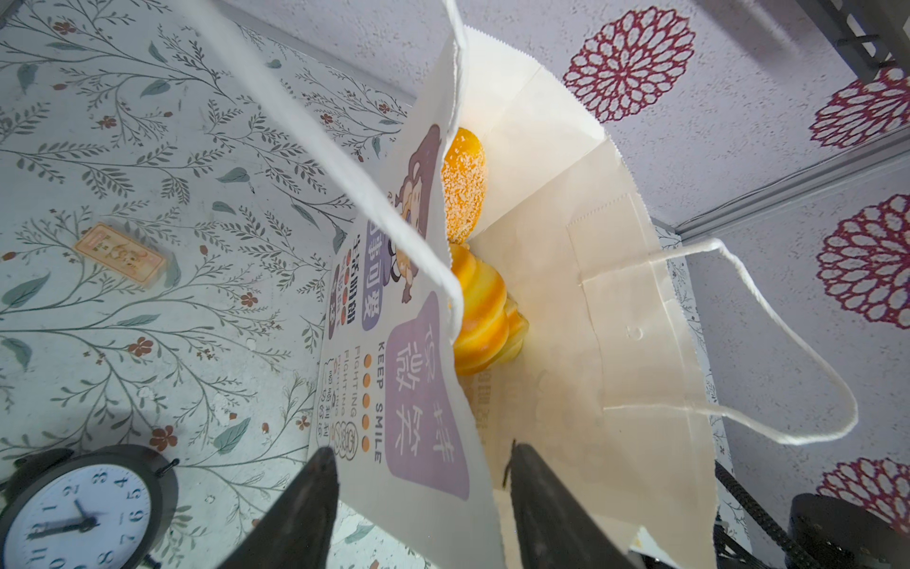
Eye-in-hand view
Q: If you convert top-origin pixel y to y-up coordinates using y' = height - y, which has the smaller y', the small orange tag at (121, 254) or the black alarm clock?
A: the black alarm clock
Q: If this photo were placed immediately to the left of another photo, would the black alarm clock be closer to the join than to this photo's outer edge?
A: no
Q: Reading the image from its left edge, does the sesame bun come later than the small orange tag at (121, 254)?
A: yes
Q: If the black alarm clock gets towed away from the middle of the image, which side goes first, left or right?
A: left
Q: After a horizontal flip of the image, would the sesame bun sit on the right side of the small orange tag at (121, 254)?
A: no
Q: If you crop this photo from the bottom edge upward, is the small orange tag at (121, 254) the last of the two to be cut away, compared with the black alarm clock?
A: yes
